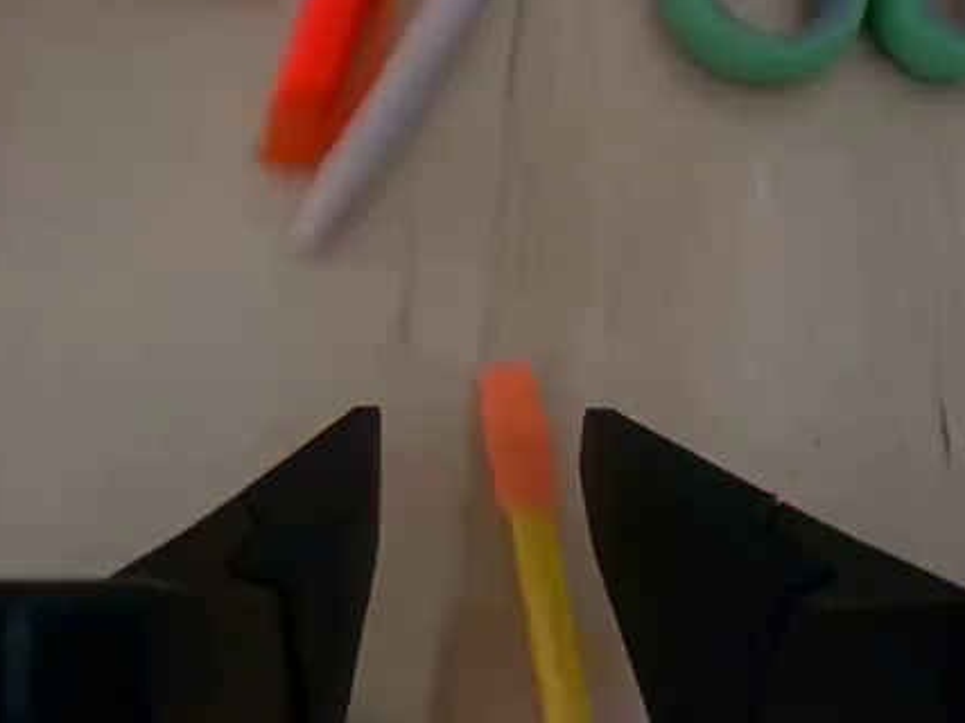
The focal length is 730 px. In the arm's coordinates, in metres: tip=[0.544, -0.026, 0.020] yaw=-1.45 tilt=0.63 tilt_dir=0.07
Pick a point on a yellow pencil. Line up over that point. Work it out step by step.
Yellow pencil: pixel (532, 543)
Going straight down, the gripper lands at: (482, 461)
Gap right in the picture ≈ 0.008 m
Gap up in the picture ≈ -0.013 m
Picture right, in the arm's axes = (cos(yaw), sin(yaw)) = (cos(-1.45), sin(-1.45)) = (0.121, -0.993)
Picture up, in the arm's axes = (-sin(yaw), cos(yaw)) = (0.993, 0.121)
Move = gap right · picture right + gap up · picture up = 0.008 · (0.121, -0.993) + (-0.013) · (0.993, 0.121) = (-0.012, -0.010) m
New position = tip + move = (0.544, -0.026) + (-0.012, -0.010) = (0.532, -0.036) m
Distance to move = √((-0.012)² + (-0.010)²) = 0.016 m
Lined up to begin with (within 0.02 m)? 0.016 < 0.02, so yes
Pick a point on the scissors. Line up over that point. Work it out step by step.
Scissors: pixel (841, 1)
Going straight down, the gripper lands at: (482, 461)
Gap right in the picture ≈ 0.074 m
Gap up in the picture ≈ 0.091 m
Picture right, in the arm's axes = (cos(yaw), sin(yaw)) = (cos(-1.45), sin(-1.45)) = (0.121, -0.993)
Picture up, in the arm's axes = (-sin(yaw), cos(yaw)) = (0.993, 0.121)
Move = gap right · picture right + gap up · picture up = 0.074 · (0.121, -0.993) + 0.091 · (0.993, 0.121) = (0.099, -0.062) m
New position = tip + move = (0.544, -0.026) + (0.099, -0.062) = (0.643, -0.088) m
Distance to move = √(0.099² + (-0.062)²) = 0.117 m
Lined up to begin with (within 0.02 m)? 0.117 ≥ 0.02, so no
